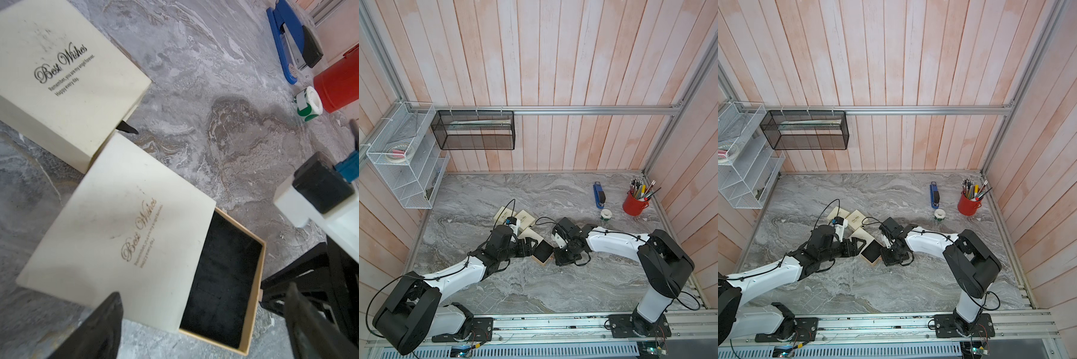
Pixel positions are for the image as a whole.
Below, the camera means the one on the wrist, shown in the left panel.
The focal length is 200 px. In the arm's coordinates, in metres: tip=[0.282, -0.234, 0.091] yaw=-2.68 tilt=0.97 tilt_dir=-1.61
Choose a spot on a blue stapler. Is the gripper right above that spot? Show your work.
Blue stapler: pixel (291, 46)
Spot straight below the gripper: (166, 288)
Gap right in the image ≈ 0.229 m
Gap up in the image ≈ 0.362 m
Image right, in the arm's axes = (cos(yaw), sin(yaw)) = (cos(-2.68), sin(-2.68)) = (-0.895, -0.445)
Image up, in the arm's axes = (-sin(yaw), cos(yaw)) = (0.445, -0.895)
Move = gap right × image right + gap up × image up = 0.229 × (-0.895, -0.445) + 0.362 × (0.445, -0.895) = (-0.044, -0.426) m
New position = tip + move = (0.282, -0.234) + (-0.044, -0.426) = (0.238, -0.660) m
Length of the move = √((-0.044)² + (-0.426)²) = 0.428 m
Lined up (within 0.02 m)? 0.428 ≥ 0.02, so no
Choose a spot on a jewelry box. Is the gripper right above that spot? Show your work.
Jewelry box: pixel (115, 224)
Spot straight below the gripper: (166, 288)
Gap right in the image ≈ -0.035 m
Gap up in the image ≈ 0.034 m
Image right, in the arm's axes = (cos(yaw), sin(yaw)) = (cos(-2.68), sin(-2.68)) = (-0.895, -0.445)
Image up, in the arm's axes = (-sin(yaw), cos(yaw)) = (0.445, -0.895)
Move = gap right × image right + gap up × image up = -0.035 × (-0.895, -0.445) + 0.034 × (0.445, -0.895) = (0.046, -0.015) m
New position = tip + move = (0.282, -0.234) + (0.046, -0.015) = (0.328, -0.249) m
Length of the move = √(0.046² + (-0.015)²) = 0.048 m
Lined up (within 0.02 m)? 0.048 ≥ 0.02, so no
